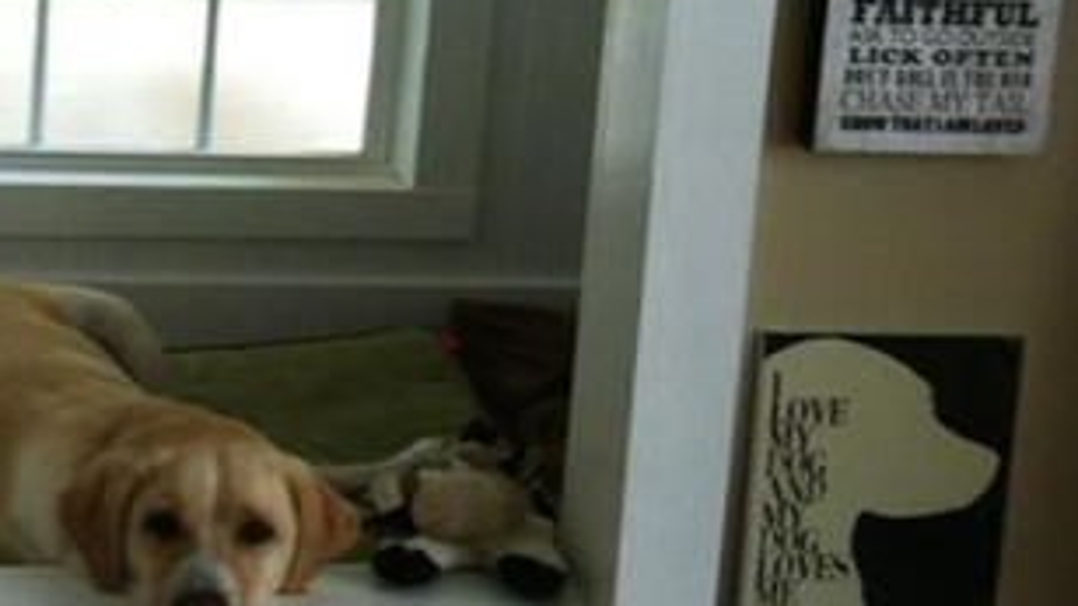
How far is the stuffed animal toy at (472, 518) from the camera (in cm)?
226.0
